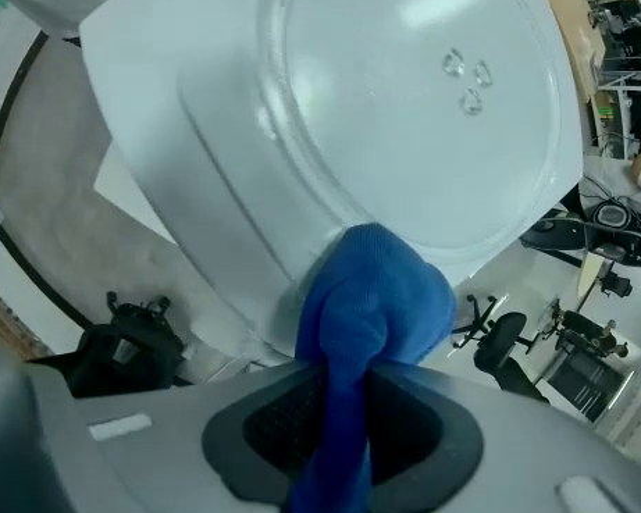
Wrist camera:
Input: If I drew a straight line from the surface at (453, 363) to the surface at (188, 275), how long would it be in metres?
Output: 2.57
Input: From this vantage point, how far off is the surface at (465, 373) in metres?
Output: 2.01
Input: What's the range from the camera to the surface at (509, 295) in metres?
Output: 1.77
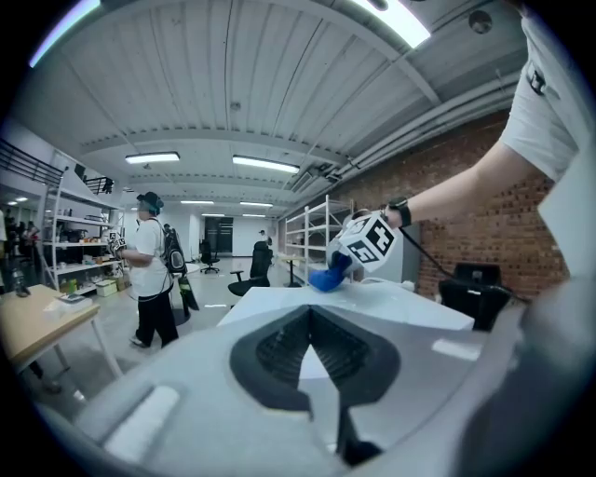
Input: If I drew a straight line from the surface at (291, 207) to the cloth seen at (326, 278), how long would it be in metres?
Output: 4.68
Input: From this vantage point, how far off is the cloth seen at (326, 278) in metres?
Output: 0.35
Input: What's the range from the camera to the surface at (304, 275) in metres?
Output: 3.41
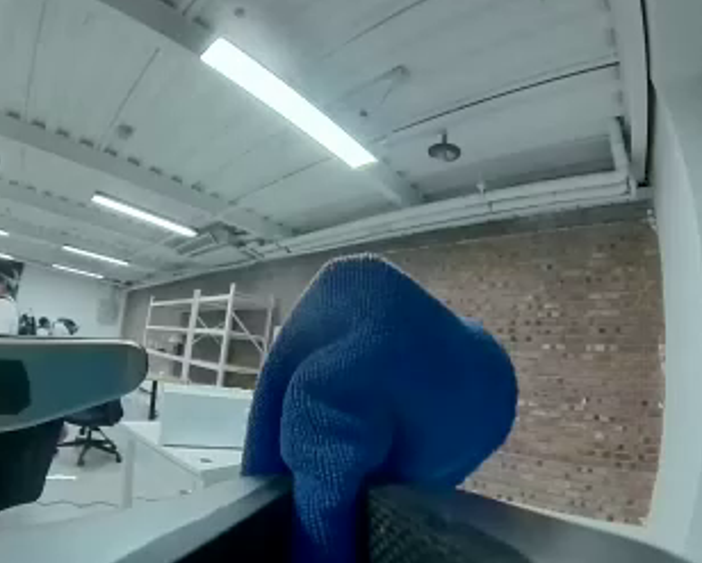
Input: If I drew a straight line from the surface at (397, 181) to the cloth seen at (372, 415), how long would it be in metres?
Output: 2.85
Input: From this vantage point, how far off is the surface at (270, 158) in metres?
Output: 2.75
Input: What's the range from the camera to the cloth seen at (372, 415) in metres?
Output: 0.09
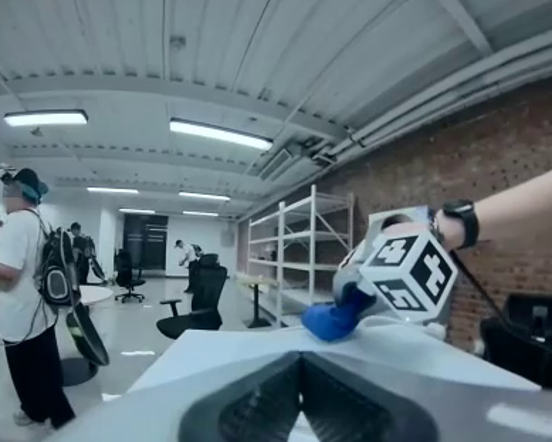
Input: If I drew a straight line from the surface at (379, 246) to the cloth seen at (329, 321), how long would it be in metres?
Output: 0.15
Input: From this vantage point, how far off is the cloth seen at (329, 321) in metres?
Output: 0.30
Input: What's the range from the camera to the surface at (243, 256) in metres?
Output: 5.19
